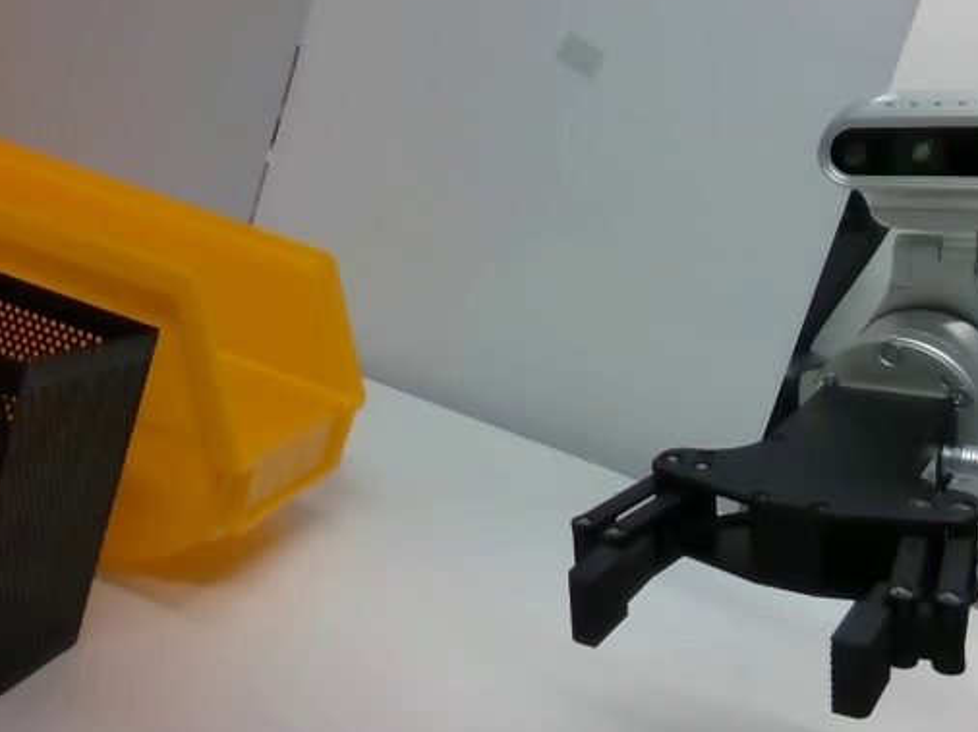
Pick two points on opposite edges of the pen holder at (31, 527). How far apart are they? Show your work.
Actual size ≈ 11.9 cm
Endpoints: (31, 284), (31, 673)
Size in pixels = 673 - 284 = 389 px
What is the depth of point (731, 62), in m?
0.79
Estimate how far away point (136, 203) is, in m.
0.55
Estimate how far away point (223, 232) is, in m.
0.54
